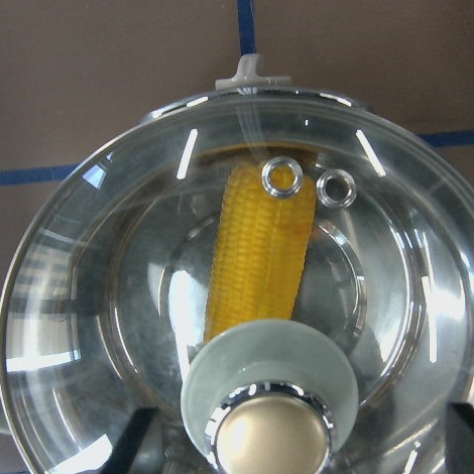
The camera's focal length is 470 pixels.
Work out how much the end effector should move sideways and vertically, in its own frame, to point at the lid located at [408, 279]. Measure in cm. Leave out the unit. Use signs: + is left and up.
[-7.3, +2.6]
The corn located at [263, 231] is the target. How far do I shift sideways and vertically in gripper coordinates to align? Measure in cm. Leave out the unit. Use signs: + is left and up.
[+1.3, +5.7]
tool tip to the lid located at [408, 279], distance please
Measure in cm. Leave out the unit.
14.1
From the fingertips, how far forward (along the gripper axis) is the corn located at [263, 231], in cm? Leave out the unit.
8.5
